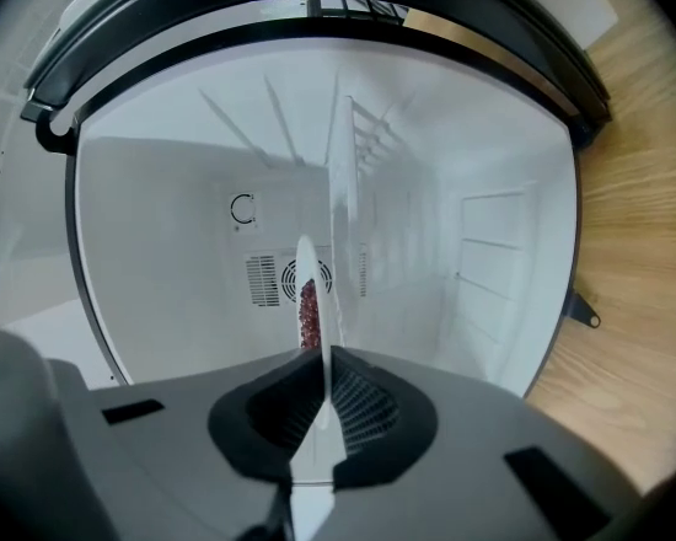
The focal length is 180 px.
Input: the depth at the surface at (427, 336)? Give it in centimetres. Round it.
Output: 33
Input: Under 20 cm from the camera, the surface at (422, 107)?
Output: yep
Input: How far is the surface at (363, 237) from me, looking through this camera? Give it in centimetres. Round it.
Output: 28
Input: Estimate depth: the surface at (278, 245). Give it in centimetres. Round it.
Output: 27
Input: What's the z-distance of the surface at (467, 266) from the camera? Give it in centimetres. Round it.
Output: 25
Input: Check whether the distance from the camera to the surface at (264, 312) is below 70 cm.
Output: yep
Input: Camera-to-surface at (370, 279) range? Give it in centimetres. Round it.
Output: 30
